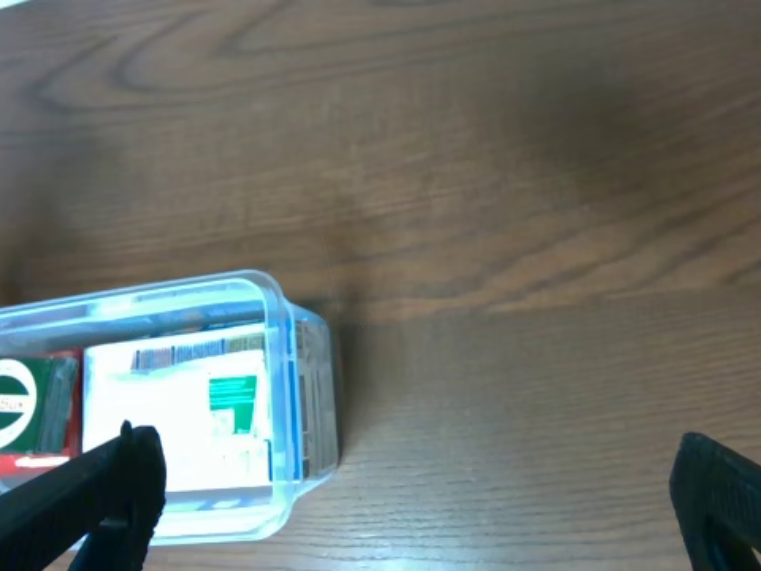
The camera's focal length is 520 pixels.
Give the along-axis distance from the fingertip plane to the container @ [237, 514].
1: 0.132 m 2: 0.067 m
1
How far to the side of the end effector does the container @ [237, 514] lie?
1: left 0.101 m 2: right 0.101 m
1
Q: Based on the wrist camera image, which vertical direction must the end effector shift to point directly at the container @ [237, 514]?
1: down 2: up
1
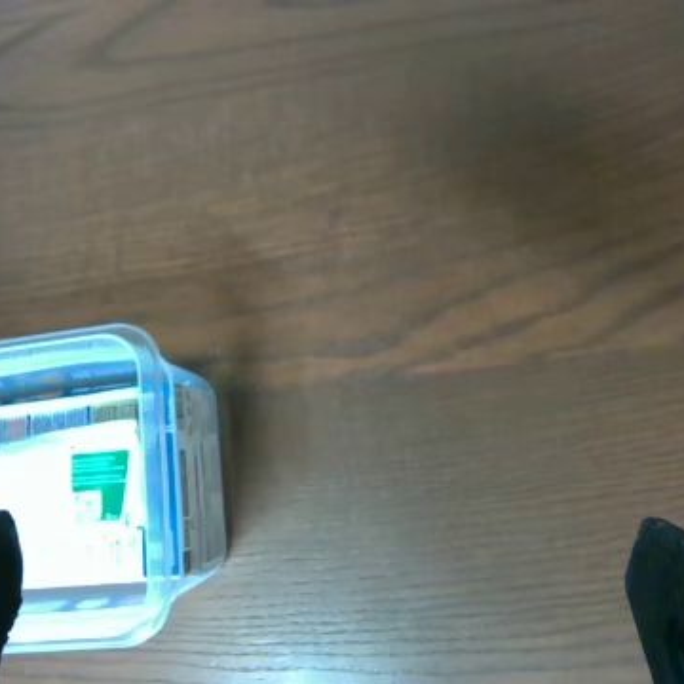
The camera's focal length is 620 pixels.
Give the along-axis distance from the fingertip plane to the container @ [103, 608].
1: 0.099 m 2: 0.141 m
2
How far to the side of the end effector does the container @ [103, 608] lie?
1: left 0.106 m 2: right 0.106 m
1
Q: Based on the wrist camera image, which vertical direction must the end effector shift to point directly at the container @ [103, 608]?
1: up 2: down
2
